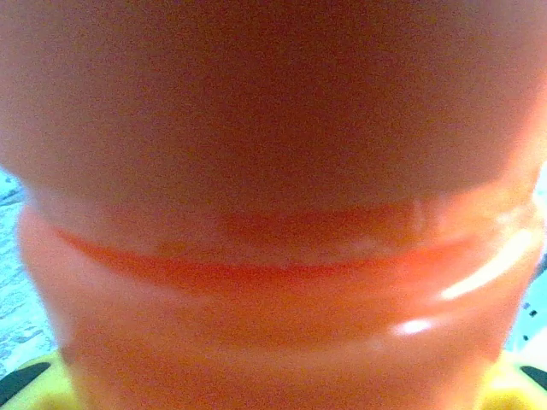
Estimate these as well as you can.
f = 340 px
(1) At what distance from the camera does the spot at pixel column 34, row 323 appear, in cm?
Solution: About 41.0 cm
